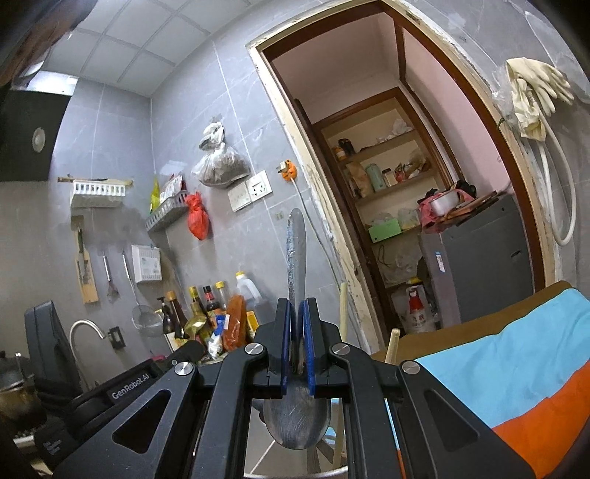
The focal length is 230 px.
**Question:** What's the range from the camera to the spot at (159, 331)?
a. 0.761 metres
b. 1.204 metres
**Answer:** a.

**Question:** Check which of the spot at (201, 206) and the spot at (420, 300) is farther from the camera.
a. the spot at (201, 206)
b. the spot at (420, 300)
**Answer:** b.

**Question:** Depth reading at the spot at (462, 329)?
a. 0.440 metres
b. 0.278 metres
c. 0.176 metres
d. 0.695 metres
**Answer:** b.

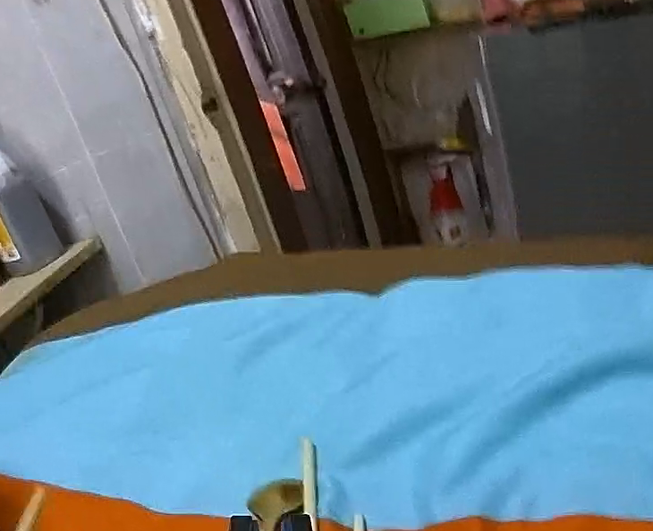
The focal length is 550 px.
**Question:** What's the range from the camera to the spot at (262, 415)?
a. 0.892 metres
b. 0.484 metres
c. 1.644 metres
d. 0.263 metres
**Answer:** d.

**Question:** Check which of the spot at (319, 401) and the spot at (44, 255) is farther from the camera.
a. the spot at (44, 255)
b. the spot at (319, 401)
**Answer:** a.

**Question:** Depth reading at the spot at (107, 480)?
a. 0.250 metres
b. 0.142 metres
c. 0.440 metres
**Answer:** a.

